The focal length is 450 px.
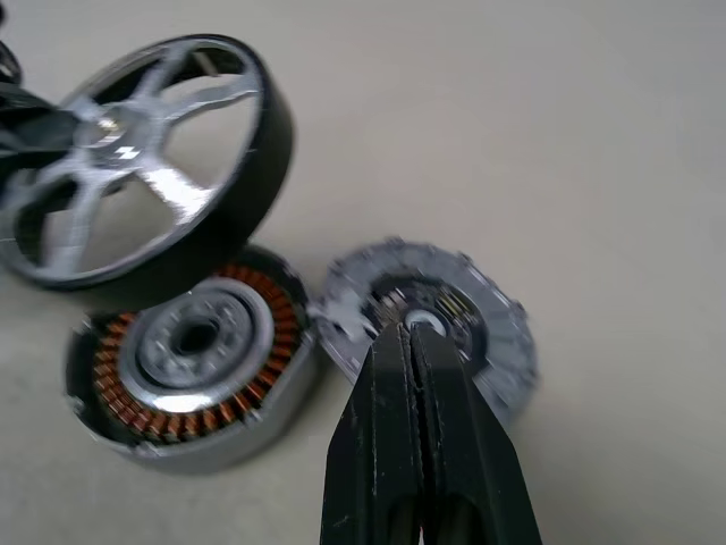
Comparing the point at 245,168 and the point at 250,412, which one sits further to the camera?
the point at 250,412

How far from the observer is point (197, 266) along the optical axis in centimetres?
9.7

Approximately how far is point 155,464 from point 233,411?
32 mm

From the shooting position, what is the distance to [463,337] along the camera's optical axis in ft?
0.525

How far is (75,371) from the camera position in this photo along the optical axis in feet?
0.489

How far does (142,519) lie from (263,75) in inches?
5.34

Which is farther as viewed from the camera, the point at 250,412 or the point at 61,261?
the point at 250,412

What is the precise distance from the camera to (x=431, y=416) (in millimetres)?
68

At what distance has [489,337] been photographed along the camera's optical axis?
0.527ft

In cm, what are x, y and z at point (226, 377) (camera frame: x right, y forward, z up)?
(-4.2, 14.3, -3.4)

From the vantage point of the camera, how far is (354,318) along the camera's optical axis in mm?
154

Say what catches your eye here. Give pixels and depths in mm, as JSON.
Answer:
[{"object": "rotor", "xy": [136, 169], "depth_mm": 114}]

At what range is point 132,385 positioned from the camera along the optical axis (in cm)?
14.4

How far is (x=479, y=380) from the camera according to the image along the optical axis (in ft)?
0.488

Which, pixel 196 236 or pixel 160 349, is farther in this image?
pixel 160 349

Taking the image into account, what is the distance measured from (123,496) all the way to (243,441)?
45 mm

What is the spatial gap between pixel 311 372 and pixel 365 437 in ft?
0.299

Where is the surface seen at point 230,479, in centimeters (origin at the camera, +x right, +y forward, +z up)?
(-4.1, 14.5, -6.8)
